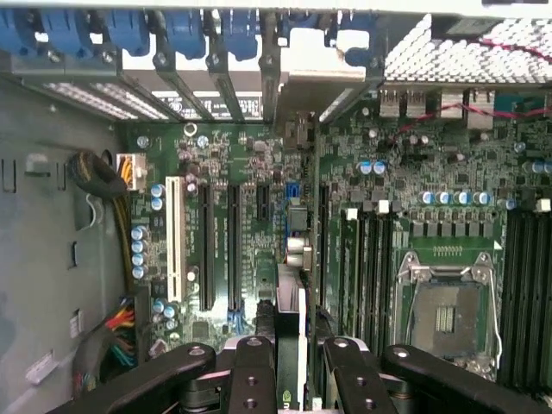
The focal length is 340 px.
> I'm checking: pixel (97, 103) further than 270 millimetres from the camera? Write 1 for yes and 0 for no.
0
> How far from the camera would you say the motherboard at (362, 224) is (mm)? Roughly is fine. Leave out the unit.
242
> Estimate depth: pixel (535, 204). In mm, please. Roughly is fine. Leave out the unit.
234
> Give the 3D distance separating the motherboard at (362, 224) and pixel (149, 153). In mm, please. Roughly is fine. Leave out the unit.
159
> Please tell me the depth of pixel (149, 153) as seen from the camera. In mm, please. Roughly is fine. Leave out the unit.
238
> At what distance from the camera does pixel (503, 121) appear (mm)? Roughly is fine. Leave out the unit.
243
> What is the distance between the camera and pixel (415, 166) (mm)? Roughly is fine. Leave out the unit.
244
